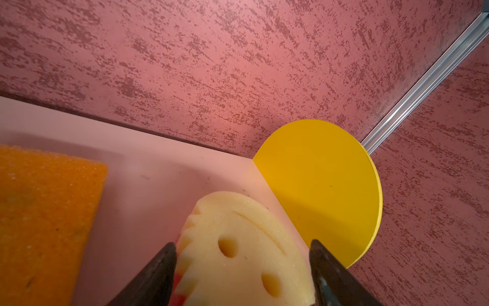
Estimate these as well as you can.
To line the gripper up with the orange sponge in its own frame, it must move 2.9cm up.
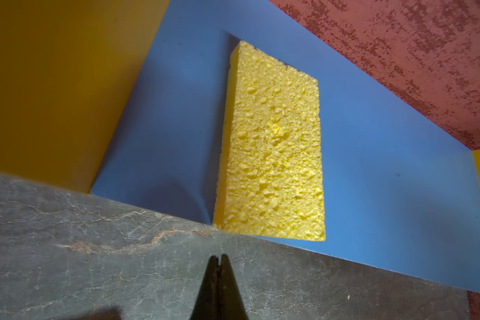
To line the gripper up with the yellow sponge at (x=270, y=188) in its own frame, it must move 2.3cm up.
